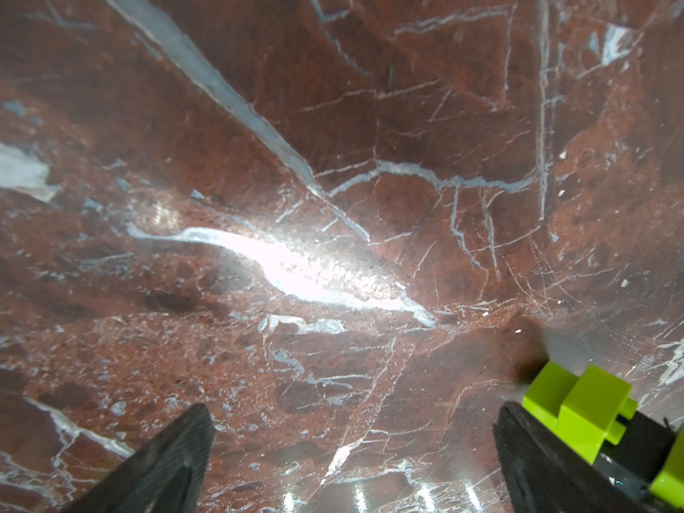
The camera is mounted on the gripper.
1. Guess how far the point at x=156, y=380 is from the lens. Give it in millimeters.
It's 125 millimeters away.
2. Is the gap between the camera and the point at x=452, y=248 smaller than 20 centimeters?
Yep.
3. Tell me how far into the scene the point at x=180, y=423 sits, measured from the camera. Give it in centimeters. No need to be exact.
Maybe 9 centimeters.
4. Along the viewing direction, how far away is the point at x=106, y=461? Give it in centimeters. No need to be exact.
Approximately 15 centimeters.
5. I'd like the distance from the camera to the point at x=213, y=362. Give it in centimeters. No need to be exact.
Roughly 13 centimeters.
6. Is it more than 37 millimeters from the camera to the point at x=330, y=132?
Yep.
